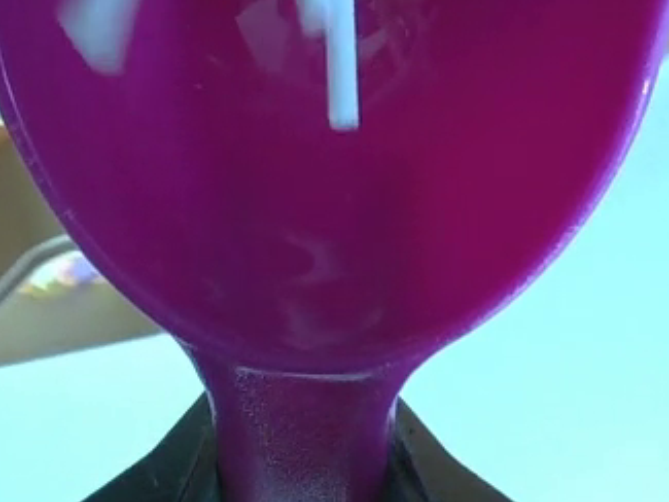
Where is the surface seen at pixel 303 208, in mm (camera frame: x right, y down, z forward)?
(-3, -4, 82)

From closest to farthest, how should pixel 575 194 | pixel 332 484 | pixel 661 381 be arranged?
pixel 575 194, pixel 332 484, pixel 661 381

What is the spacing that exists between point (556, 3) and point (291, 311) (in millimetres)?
39

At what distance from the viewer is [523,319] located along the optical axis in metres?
0.762

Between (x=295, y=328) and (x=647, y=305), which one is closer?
(x=295, y=328)

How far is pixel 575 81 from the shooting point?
73 mm

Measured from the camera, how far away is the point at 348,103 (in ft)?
0.254

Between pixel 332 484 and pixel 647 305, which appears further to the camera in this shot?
pixel 647 305

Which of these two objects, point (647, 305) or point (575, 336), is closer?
point (647, 305)

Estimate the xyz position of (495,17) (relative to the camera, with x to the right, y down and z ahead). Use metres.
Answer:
(0.014, -0.021, 0.074)

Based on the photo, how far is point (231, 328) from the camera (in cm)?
8.5

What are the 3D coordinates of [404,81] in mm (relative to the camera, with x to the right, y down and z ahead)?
(7, -16, 78)

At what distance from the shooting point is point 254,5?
74 mm

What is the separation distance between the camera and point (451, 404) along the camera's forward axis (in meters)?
0.831

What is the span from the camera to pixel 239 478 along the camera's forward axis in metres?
0.102

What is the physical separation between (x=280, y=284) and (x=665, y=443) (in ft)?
2.203

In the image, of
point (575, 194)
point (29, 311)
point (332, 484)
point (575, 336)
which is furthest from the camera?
point (575, 336)

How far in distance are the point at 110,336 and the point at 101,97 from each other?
0.498 m

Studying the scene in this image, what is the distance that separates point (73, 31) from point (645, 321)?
673 mm

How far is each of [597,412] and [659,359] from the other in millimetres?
77

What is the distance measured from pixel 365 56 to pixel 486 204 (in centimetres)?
1.8

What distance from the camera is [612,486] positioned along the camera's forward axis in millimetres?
710

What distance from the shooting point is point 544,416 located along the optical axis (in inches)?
29.73
